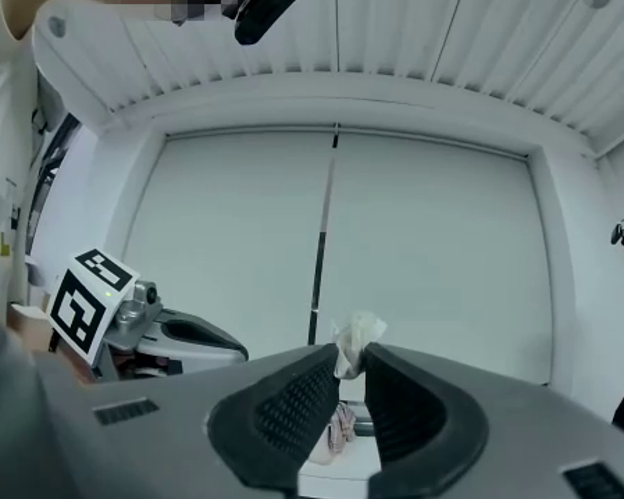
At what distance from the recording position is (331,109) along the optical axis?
1.464 meters

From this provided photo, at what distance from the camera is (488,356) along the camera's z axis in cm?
99.4

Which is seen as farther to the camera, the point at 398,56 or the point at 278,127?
the point at 278,127

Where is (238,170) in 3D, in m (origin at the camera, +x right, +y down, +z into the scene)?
(-0.620, -0.641, 1.664)

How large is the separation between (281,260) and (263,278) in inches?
6.64

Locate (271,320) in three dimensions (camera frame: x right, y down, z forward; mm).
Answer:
(-263, 449, 1321)

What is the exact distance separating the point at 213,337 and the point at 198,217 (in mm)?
1642

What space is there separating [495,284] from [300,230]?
4.652 feet

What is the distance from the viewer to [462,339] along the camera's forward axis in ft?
3.491

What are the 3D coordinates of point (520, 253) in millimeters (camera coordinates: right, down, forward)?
(1538, 47, 1098)

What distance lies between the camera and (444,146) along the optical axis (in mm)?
1413

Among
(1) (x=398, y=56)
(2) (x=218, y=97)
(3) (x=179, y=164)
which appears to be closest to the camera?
(1) (x=398, y=56)

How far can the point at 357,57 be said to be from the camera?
4.082 ft

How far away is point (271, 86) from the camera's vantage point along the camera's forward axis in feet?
4.967

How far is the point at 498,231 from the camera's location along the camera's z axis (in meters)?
1.173

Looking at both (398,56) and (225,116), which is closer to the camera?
(398,56)

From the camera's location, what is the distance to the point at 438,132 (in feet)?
4.529

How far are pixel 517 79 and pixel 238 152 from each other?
2.438m

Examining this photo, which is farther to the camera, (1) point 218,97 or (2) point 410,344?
(1) point 218,97

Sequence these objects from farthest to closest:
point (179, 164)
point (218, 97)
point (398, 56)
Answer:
1. point (179, 164)
2. point (218, 97)
3. point (398, 56)

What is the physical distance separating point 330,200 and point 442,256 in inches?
34.25

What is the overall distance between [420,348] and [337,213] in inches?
40.82

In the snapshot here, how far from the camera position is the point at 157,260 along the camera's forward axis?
159.9cm
